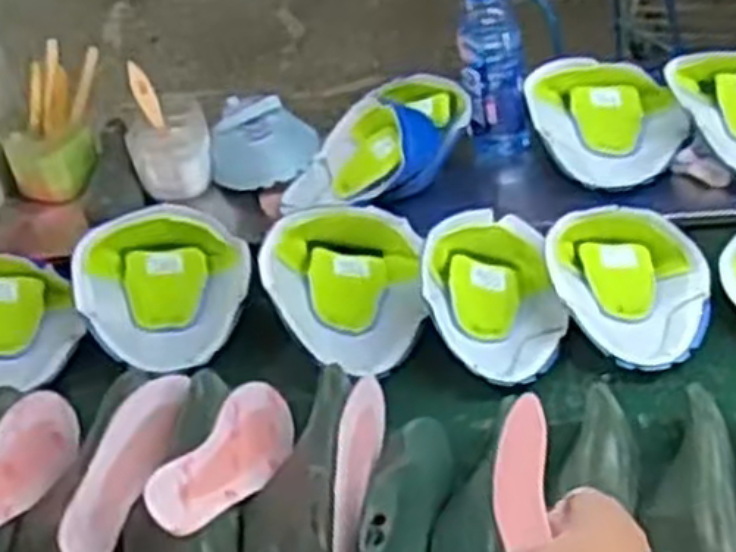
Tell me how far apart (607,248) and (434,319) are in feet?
0.64

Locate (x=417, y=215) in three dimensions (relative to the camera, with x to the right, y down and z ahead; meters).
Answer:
(0.060, -0.069, 1.215)

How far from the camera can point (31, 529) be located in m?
0.91

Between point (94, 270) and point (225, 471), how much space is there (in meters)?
0.34

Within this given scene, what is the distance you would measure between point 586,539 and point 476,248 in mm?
513

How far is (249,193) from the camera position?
50.79 inches

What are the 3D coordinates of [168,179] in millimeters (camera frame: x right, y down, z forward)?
(-222, -108, 1265)

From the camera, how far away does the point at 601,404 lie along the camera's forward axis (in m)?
0.84

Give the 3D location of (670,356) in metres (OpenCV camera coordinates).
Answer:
(0.278, 0.073, 0.936)

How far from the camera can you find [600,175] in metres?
1.14

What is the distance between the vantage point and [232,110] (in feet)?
4.31

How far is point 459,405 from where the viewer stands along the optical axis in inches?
37.92

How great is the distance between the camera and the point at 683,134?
1.16 metres

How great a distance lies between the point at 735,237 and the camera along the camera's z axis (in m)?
0.98

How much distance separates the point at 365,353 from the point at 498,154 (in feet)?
1.26

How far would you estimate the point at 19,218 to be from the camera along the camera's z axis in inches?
52.60

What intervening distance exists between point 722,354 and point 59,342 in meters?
0.66
